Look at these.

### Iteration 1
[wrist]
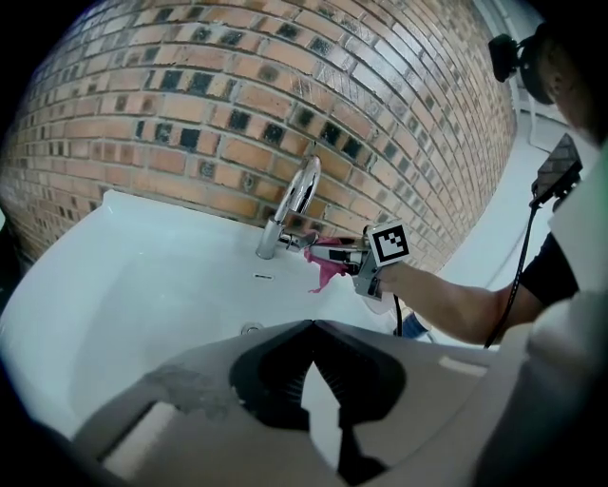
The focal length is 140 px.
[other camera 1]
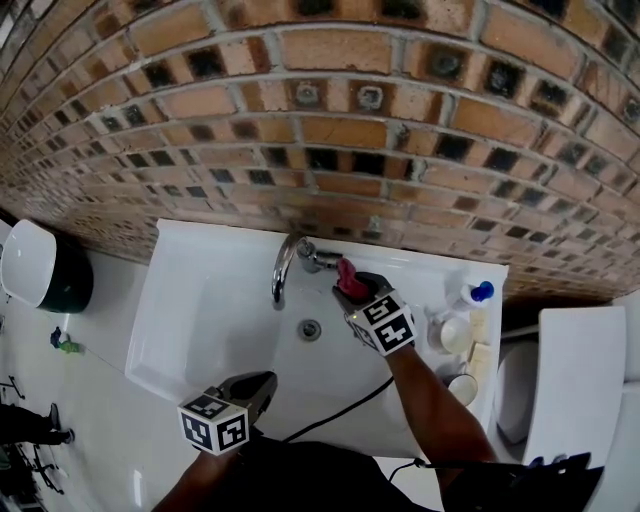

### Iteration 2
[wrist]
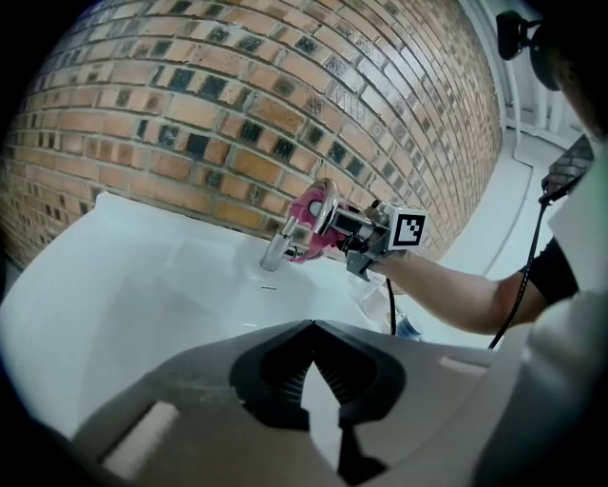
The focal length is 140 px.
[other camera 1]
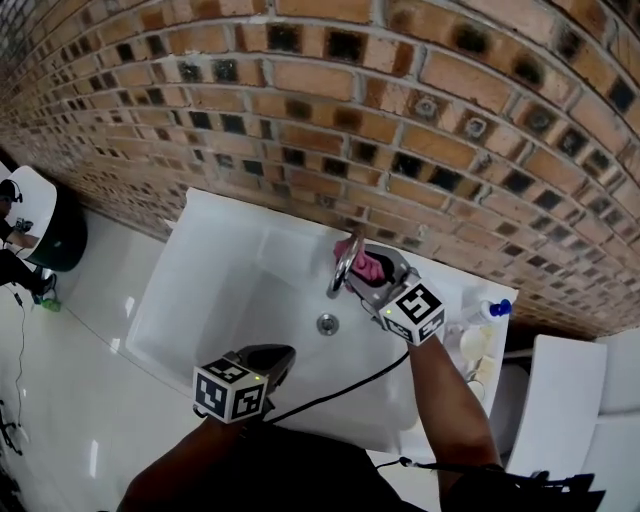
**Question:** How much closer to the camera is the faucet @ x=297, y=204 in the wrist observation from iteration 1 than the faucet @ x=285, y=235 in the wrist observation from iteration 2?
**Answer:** 15.8 cm

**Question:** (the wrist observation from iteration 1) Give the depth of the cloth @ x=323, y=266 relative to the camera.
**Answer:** 31.6 cm

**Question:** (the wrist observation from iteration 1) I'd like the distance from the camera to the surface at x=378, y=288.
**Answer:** 27.1 cm

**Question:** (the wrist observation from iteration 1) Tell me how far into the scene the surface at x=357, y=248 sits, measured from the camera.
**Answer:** 25.4 cm

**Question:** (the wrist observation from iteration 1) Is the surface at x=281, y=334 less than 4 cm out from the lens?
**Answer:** no

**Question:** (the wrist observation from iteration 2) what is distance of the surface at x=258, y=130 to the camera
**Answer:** 24.6 cm

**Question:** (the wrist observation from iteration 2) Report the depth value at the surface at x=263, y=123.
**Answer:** 23.9 cm

